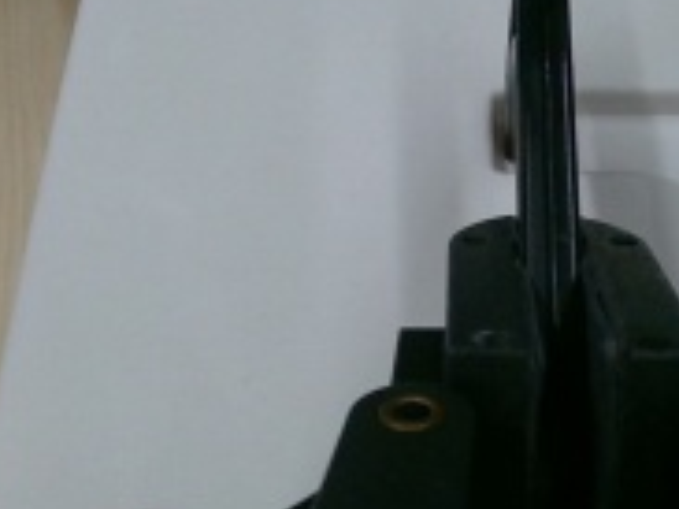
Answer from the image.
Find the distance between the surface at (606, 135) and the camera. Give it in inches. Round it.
6 inches.

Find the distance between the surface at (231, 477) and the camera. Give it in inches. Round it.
5 inches.

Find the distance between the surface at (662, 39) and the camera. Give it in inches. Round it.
6 inches.

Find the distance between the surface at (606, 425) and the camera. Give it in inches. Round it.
3 inches.

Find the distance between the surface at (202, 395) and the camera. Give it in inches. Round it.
6 inches.

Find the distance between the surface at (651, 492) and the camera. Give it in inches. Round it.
3 inches.

